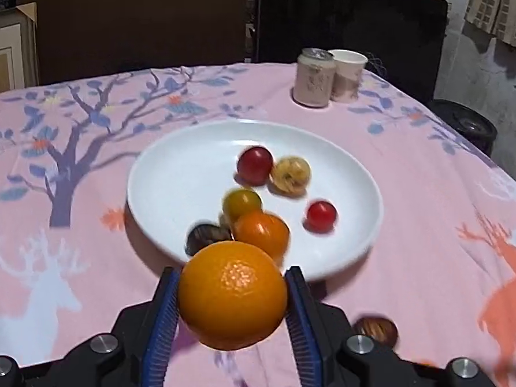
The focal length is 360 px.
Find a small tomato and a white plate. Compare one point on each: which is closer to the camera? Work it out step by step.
Small tomato: pixel (321, 216), depth ≈ 32.8 cm
White plate: pixel (173, 179), depth ≈ 38.1 cm
Comparison: 32.8 < 38.1
Closer: small tomato
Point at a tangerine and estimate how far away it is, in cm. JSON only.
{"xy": [263, 234], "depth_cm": 28.0}
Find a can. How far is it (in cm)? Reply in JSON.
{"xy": [312, 78], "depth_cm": 54.9}
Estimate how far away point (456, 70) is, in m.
1.489
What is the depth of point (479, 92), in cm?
138.2
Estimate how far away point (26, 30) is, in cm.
105.3
